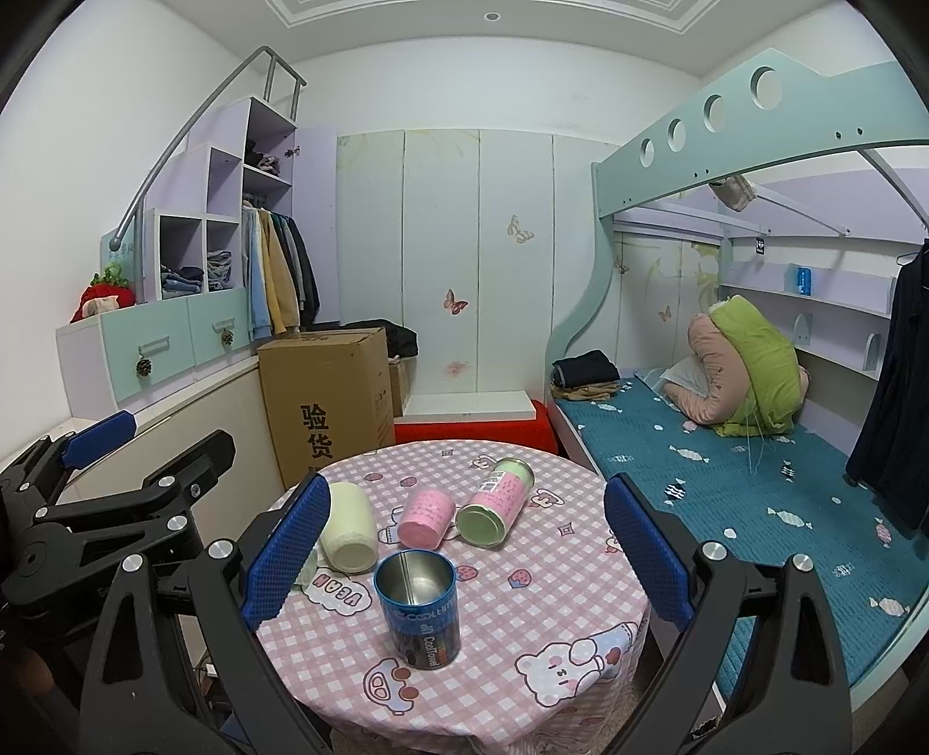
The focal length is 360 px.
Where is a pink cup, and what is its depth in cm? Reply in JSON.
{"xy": [427, 517], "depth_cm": 41.8}
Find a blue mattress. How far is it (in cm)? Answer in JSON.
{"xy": [620, 434], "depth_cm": 132.9}
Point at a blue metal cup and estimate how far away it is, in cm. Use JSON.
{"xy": [414, 583], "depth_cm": 25.9}
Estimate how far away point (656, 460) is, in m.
1.113
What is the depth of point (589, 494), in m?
0.529
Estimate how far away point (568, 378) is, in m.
1.688
